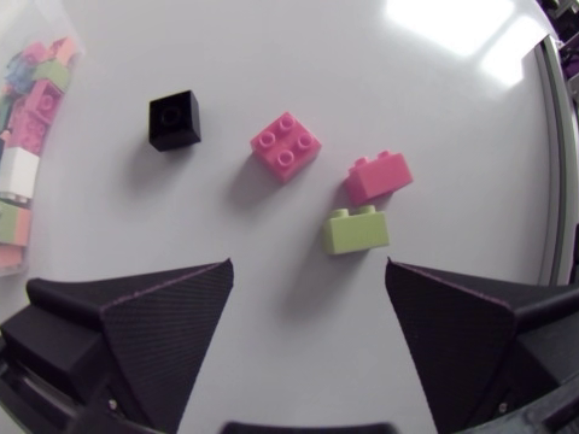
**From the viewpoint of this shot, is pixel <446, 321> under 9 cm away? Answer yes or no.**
yes

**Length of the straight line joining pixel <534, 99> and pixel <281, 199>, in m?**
0.311 m

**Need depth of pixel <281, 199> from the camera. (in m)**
0.174 m

